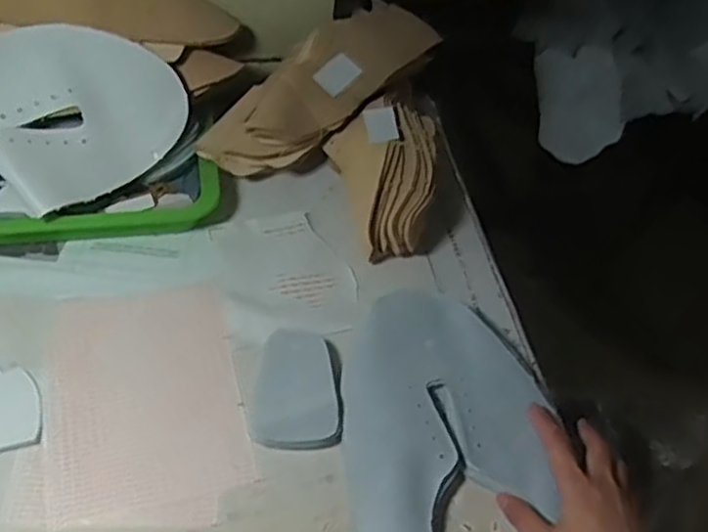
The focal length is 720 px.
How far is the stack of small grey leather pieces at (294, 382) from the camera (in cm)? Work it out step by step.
Edge pixels: (292, 330), (292, 450)
True span ≈ 10.0 cm
Span in pixels = 450 - 330 = 120 px
Distance from the camera = focal length × true span / span in pixels = 720 × 10.0 / 120 = 60.0 cm
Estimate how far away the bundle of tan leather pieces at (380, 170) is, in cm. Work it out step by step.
Edge pixels: (379, 97), (378, 262)
True span ≈ 16.8 cm
Span in pixels = √((379 - 378)² + (262 - 97)²) = 165 px
Distance from the camera = focal length × true span / span in pixels = 720 × 16.8 / 165 = 73.3 cm
